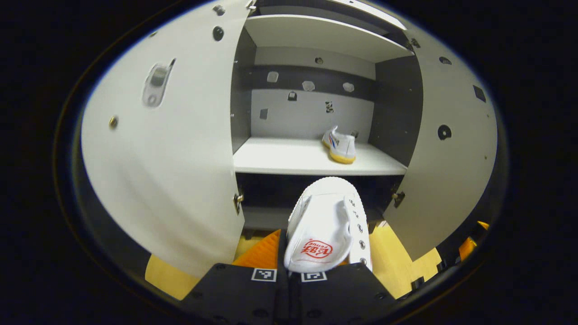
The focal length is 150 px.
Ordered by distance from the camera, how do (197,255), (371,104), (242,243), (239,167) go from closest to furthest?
(197,255), (239,167), (242,243), (371,104)

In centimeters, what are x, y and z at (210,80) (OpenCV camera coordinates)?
(-10.9, -13.4, 15.0)

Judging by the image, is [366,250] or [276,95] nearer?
[366,250]

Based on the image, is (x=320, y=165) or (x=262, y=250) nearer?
(x=262, y=250)

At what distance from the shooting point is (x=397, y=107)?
0.338 m

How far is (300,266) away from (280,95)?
21.53 inches

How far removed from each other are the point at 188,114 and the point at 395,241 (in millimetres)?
724

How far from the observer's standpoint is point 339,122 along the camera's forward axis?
20.56 inches

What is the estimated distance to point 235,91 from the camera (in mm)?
290

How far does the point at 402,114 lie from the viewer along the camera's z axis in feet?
1.057

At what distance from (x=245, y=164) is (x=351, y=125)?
0.444m

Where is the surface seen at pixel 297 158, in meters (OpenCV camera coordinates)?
(0.024, -0.014, 0.360)

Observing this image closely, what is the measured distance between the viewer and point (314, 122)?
526 mm

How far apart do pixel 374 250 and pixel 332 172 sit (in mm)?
398

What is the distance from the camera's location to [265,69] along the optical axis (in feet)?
1.419

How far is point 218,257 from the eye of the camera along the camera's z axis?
0.621 ft

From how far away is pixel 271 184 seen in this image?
550 mm

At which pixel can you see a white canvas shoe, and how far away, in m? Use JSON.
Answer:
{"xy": [325, 225], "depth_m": 0.109}
